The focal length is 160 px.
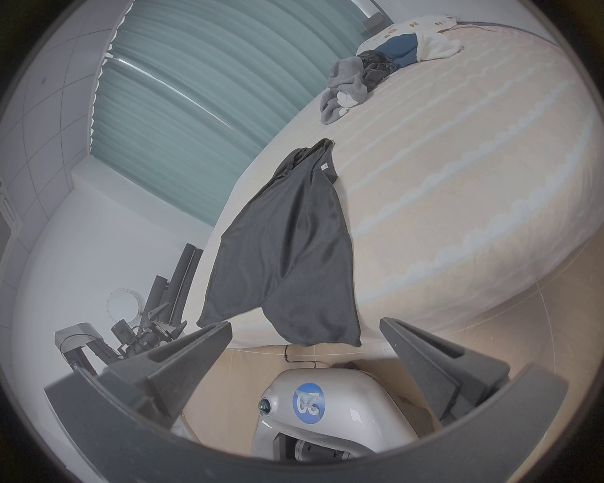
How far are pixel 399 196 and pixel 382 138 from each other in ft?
0.47

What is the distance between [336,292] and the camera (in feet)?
0.59

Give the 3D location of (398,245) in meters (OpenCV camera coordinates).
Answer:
(0.097, 0.003, 0.149)

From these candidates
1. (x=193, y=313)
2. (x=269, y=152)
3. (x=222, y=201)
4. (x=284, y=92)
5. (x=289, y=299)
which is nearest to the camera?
(x=289, y=299)

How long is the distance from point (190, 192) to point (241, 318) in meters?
2.47

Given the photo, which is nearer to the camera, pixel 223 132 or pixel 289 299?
pixel 289 299

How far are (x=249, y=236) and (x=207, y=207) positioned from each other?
2.34m

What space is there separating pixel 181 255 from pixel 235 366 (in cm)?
195.8

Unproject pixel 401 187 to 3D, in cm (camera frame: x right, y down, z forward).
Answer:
(11.9, -6.5, 17.1)

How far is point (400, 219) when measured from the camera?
0.16 metres

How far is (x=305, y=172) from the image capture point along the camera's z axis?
1.197 feet

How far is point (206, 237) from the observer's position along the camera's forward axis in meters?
2.53

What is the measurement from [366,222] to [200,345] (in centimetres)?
19.4

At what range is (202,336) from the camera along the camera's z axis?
2.64 inches

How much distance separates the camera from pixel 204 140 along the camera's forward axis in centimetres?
149.3

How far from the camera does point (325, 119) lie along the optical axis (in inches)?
17.66

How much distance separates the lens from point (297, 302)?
21.2cm

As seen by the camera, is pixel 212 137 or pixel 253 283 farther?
pixel 212 137

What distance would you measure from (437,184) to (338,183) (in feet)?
0.52

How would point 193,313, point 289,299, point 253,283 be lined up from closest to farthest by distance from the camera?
point 289,299 → point 253,283 → point 193,313

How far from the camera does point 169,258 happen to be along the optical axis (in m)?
1.99

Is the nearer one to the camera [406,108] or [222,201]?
[406,108]

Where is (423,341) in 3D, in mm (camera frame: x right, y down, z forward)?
(54, 44, 56)
